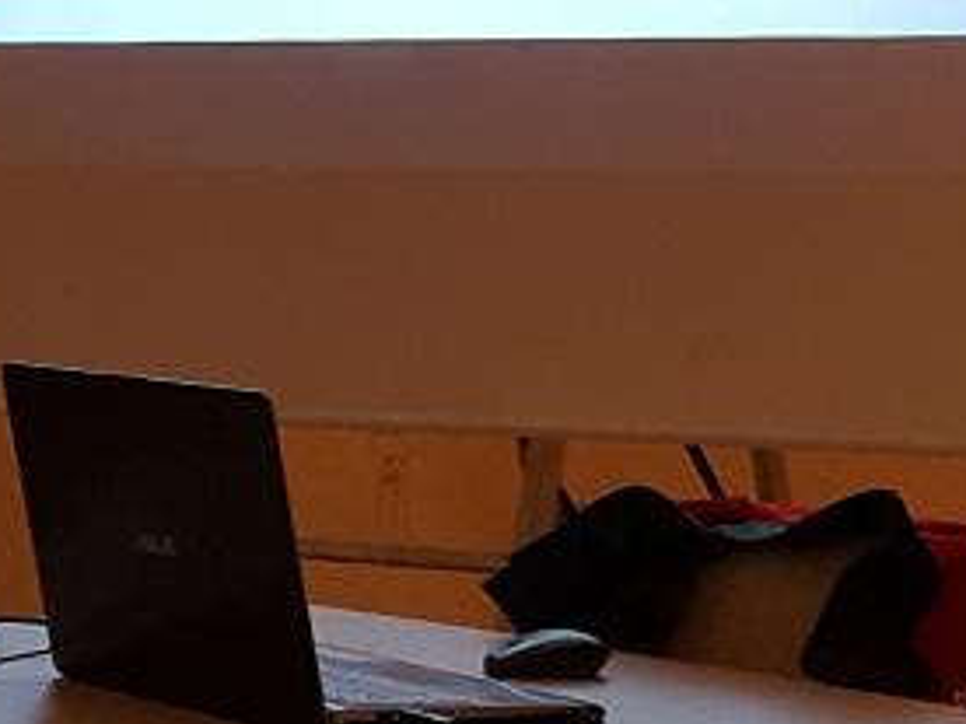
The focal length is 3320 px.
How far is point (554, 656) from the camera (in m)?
1.94
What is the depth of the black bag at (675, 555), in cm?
224.8
